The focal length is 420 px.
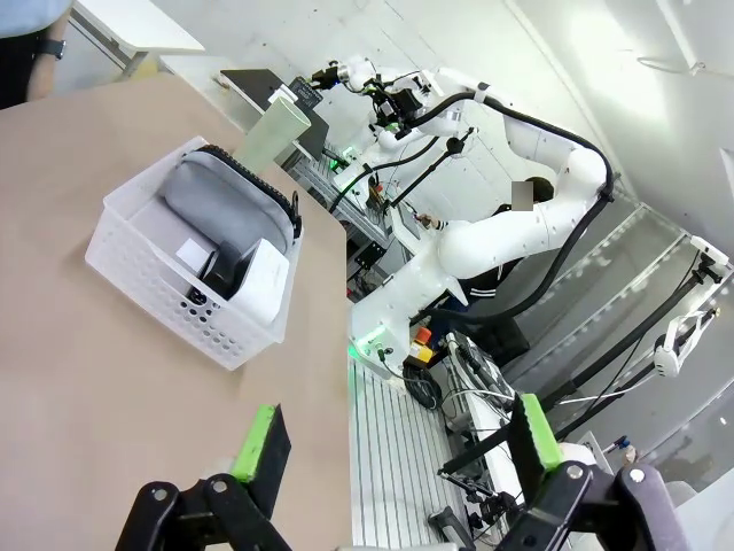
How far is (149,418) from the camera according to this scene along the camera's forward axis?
1.113ft

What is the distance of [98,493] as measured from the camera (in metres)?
0.251

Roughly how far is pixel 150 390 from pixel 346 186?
6.145 feet

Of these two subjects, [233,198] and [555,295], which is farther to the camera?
[555,295]

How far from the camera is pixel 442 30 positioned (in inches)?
105.82

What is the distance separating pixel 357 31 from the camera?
263.8cm

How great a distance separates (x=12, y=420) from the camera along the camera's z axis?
22.4 centimetres

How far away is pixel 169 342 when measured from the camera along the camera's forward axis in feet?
1.358

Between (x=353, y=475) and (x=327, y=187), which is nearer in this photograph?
(x=353, y=475)

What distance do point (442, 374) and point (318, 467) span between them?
0.875 m

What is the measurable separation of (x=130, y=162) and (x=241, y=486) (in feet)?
2.040

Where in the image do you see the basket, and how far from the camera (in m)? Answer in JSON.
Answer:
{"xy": [173, 293], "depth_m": 0.390}

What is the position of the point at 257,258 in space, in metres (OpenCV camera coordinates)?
(-0.115, -0.029, 0.467)

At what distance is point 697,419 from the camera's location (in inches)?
86.95

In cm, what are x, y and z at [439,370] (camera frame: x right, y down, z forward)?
(26.0, 27.1, 128.5)

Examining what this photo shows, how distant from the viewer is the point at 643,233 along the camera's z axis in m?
3.497

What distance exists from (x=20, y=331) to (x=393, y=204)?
2.556 m

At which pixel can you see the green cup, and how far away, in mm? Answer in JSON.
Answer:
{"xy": [273, 129], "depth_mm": 791}

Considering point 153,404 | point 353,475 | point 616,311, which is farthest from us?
point 616,311
